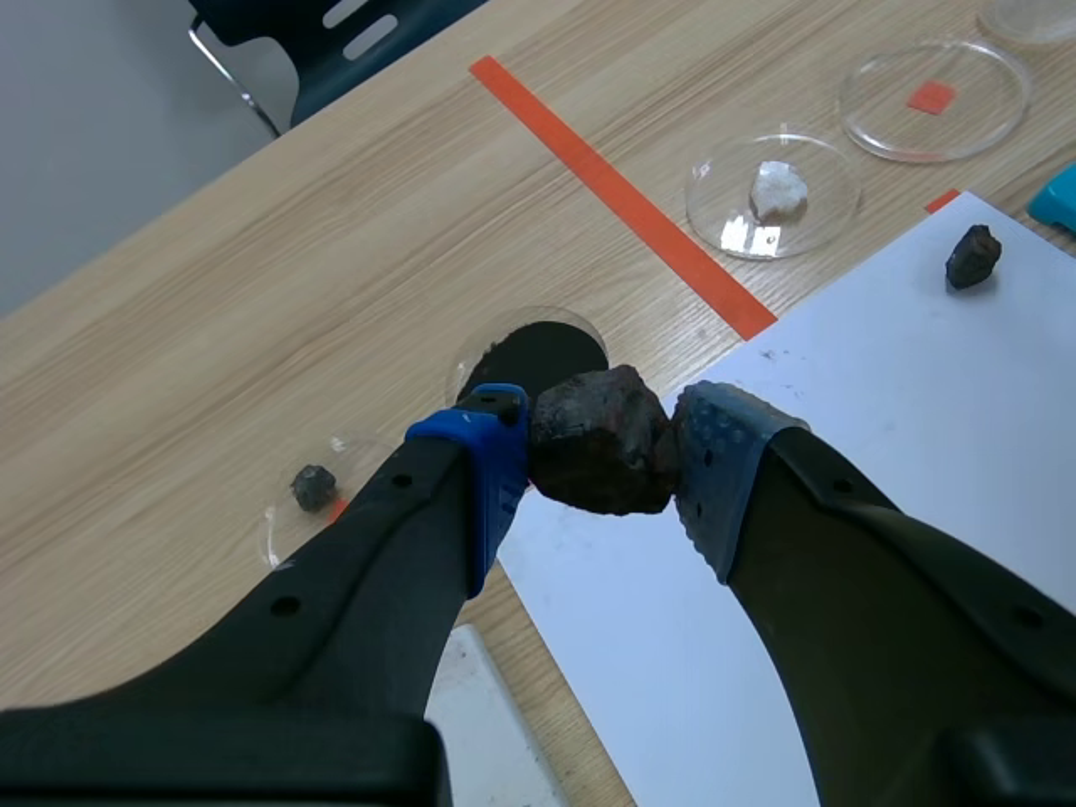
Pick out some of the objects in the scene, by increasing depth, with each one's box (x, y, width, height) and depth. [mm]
1. blue plastic object: [405, 383, 125, 214]; 126 mm
2. white rectangular object: [499, 193, 577, 614]; 284 mm
3. red tape strip: [471, 57, 306, 283]; 341 mm
4. white rock: [750, 161, 57, 63]; 349 mm
5. clear petri dish: [254, 434, 139, 134]; 353 mm
6. black powder: [457, 321, 152, 83]; 355 mm
7. clear petri dish: [446, 306, 163, 101]; 357 mm
8. clear petri dish: [839, 40, 193, 123]; 360 mm
9. clear petri dish: [686, 131, 175, 130]; 378 mm

